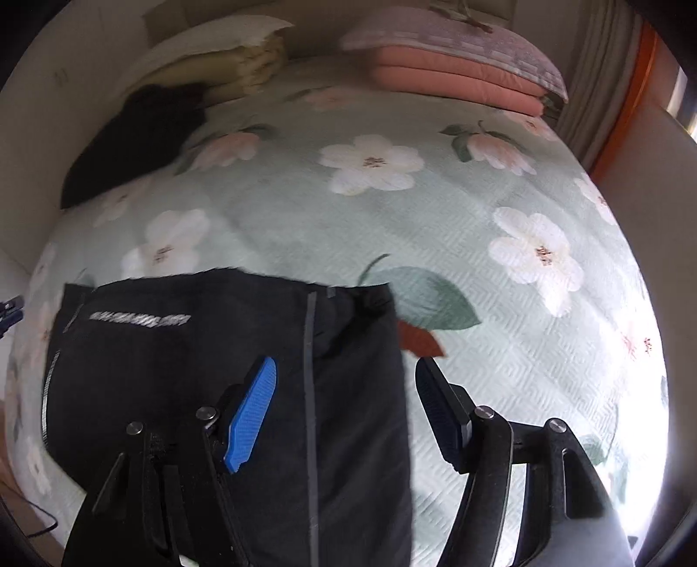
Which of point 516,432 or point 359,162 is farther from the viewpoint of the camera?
point 359,162

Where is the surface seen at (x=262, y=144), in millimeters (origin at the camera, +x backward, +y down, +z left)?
(-502, -317, 188)

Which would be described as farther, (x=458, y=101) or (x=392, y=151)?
(x=458, y=101)

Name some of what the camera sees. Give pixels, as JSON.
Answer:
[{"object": "white logo strip", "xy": [150, 320]}]

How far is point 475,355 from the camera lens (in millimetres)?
276

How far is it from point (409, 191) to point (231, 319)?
1.064ft

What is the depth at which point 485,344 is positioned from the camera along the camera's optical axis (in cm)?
28.1

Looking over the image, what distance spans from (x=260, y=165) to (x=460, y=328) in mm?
444

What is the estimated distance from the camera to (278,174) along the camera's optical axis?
44.2 centimetres

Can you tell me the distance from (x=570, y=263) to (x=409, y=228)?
0.924 feet

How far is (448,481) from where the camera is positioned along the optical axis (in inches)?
8.04

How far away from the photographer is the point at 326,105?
1.935 ft

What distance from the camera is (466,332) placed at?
0.290 metres

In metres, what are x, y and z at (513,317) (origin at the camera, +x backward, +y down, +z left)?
(-0.294, 0.035, -0.209)

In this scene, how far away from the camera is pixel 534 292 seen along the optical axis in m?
0.309

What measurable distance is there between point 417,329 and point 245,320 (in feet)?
0.613

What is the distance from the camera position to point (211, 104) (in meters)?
0.656
